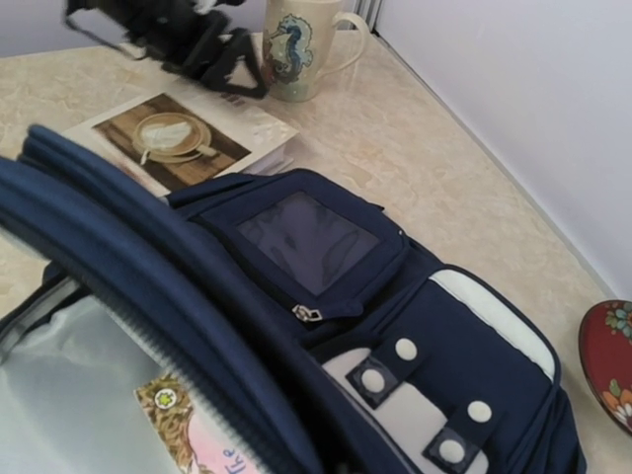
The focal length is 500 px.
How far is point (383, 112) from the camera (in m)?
0.64
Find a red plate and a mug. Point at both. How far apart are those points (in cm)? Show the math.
Red plate: pixel (606, 325), depth ≈ 45.3 cm
Mug: pixel (301, 27), depth ≈ 53.4 cm
Offset in the image plane ≈ 44.1 cm
Depth offset = 53.4 - 45.3 = 8.1 cm
Straight-line distance = sqrt(offset in the image plane^2 + depth offset^2) = sqrt(44.1^2 + 8.1^2) = 44.8 cm
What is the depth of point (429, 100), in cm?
68.5
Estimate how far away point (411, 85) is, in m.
0.70
